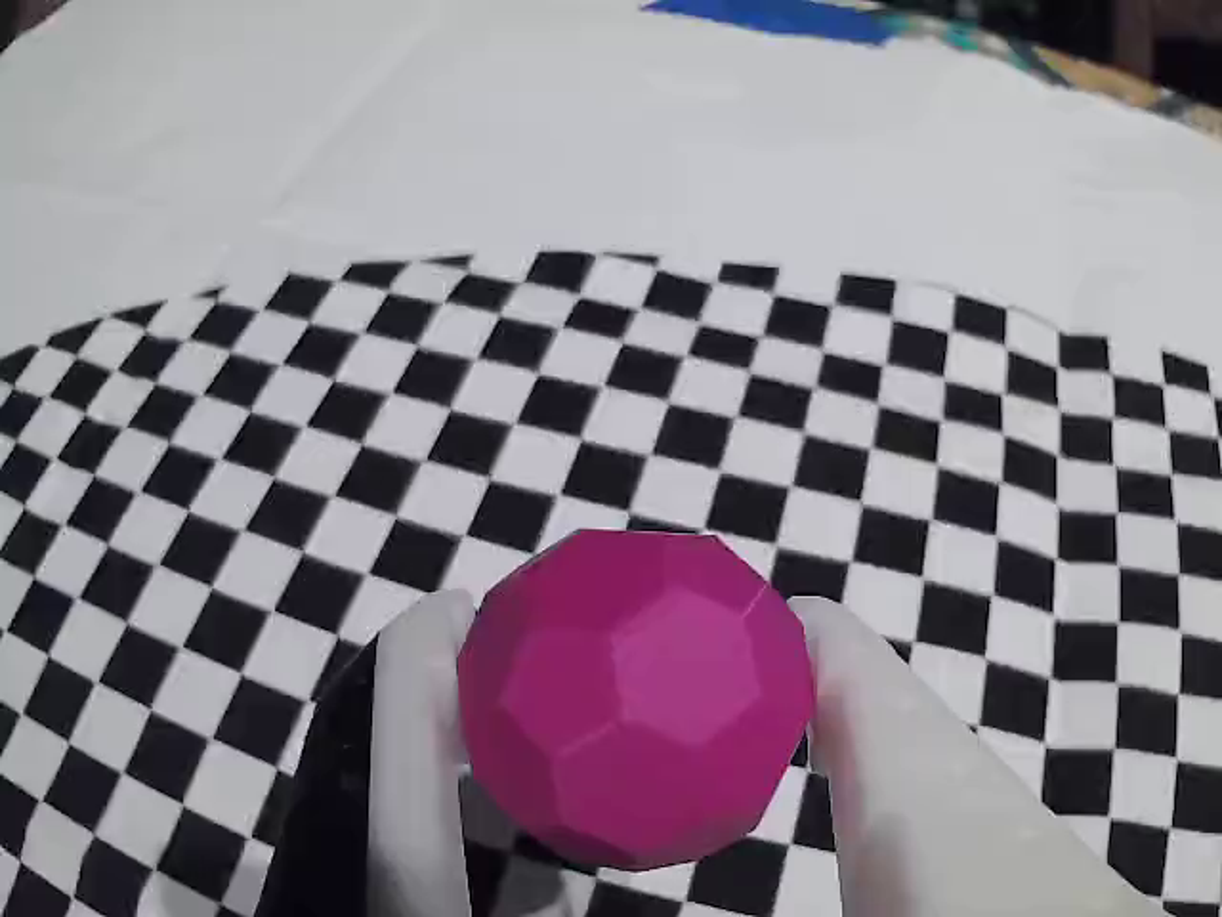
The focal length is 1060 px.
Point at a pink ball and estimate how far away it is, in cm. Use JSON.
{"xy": [638, 686], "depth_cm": 9.0}
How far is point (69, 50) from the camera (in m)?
0.452
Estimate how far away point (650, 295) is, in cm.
33.9
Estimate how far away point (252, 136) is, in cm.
39.0
